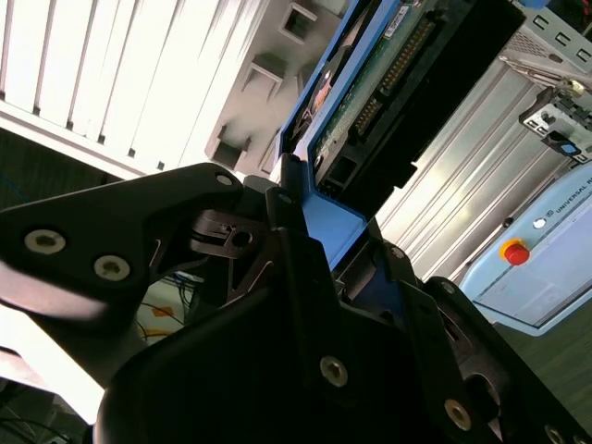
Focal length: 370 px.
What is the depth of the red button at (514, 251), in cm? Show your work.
Real size ≈ 3.0 cm
Opposite edges: (509, 246), (524, 262)
Size in pixels = √((524 − 509)² + (262 − 246)²) = 22 px
Depth = focal length × real size ÷ size in pixels = 370 × 3.0 ÷ 22 = 50.5 cm
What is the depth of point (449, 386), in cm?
7.8
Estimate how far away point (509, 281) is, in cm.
55.1
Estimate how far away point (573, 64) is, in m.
0.263
